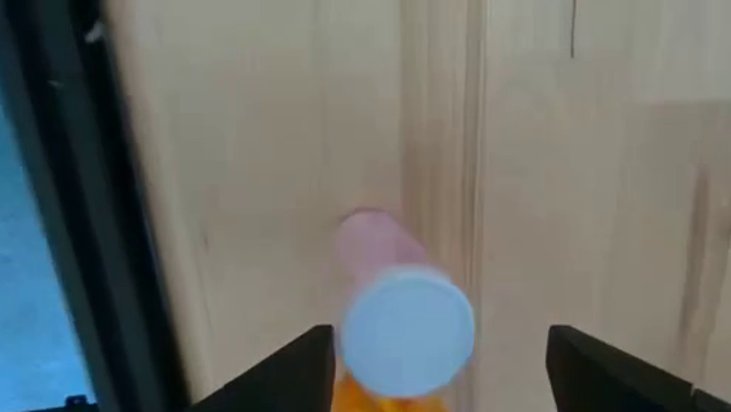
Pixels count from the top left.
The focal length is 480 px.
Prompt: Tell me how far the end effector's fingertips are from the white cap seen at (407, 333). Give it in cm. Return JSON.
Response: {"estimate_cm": 2.0}

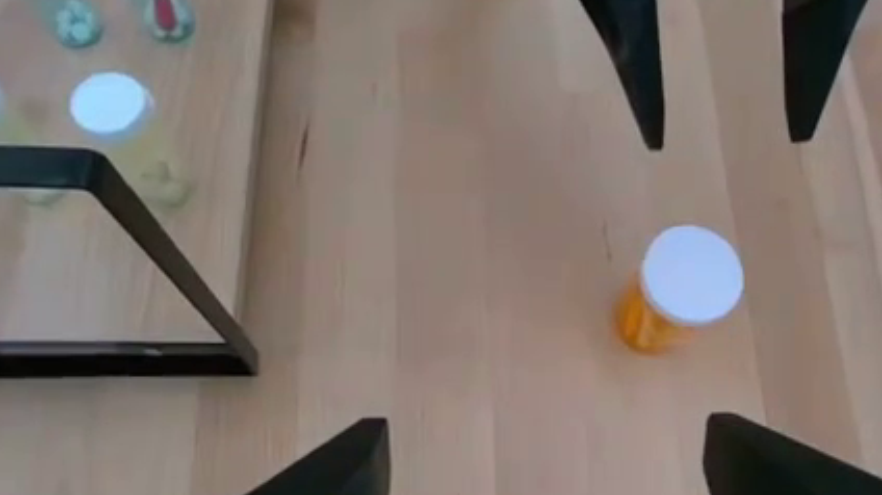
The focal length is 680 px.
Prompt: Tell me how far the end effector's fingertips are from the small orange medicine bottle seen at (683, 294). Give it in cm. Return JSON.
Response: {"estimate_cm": 20.0}

